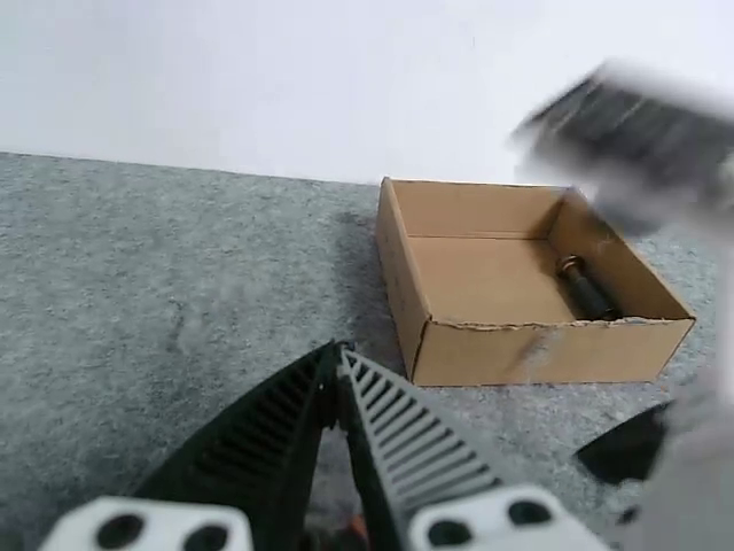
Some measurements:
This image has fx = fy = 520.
From the camera's viewpoint, the farther of the box @ (x=516, y=288) and the surface at (x=349, y=481) is the box @ (x=516, y=288).
From the camera's viewpoint, the farther of the surface at (x=75, y=18) and the surface at (x=435, y=312) is the surface at (x=75, y=18).
From the camera's viewpoint, the farther of the surface at (x=259, y=223) and the surface at (x=107, y=401) is the surface at (x=259, y=223).
The camera depth at the surface at (x=330, y=52) is 40.3 centimeters.
The estimated depth of the surface at (x=202, y=150) from the camera is 45.0 centimeters.
The box @ (x=516, y=288) lies at a distance from the surface at (x=202, y=150) of about 28.8 centimeters.
